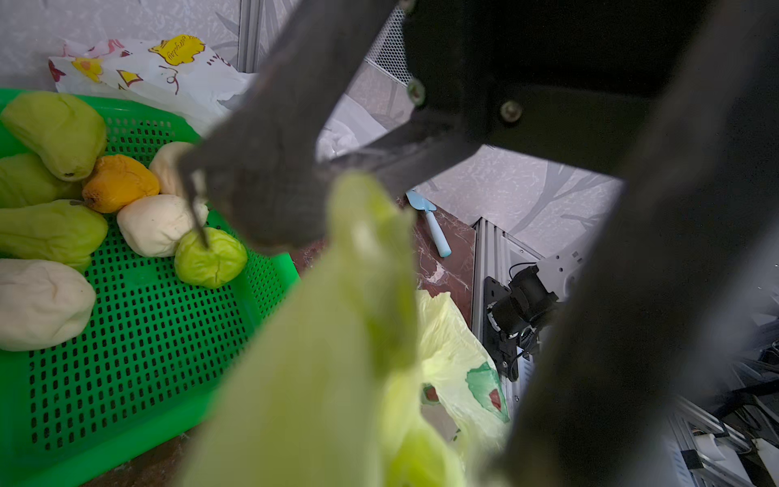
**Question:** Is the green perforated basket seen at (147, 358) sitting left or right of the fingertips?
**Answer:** left

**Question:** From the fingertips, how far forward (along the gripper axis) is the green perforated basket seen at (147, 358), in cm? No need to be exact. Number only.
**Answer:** 14

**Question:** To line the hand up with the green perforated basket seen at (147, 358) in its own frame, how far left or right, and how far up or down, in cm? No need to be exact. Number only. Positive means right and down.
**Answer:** [-25, 14]

